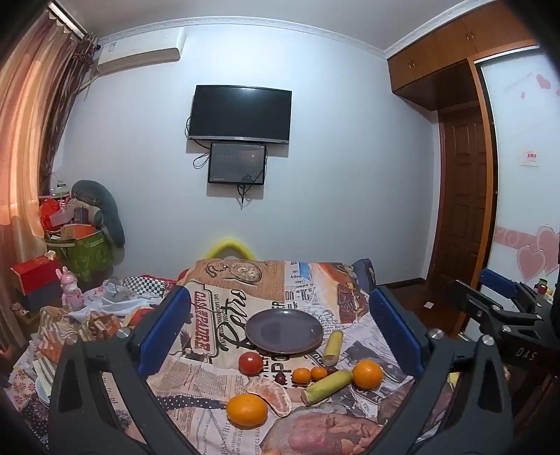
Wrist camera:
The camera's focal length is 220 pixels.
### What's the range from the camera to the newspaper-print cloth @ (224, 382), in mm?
Around 320 mm.

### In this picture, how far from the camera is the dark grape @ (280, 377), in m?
Around 0.334 m.

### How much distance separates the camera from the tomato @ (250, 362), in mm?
Around 351 mm.

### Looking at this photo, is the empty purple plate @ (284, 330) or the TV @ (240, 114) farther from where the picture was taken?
The TV.

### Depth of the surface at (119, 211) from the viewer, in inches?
Around 52.4 in.

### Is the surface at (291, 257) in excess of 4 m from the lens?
No.

